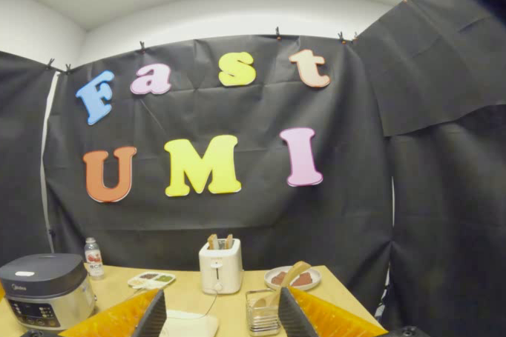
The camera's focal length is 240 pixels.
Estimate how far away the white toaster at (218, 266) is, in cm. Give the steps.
True size ≈ 13.9 cm
Endpoints: (199, 268), (241, 265)
Size in pixels = sqrt((241 - 199)^2 + (268 - 265)^2) = 42 px
Depth = focal length * true size / size in pixels = 240 * 13.9 / 42 = 79.4 cm
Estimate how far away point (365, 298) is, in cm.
100.2
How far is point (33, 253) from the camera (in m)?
0.951
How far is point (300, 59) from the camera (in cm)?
109.8
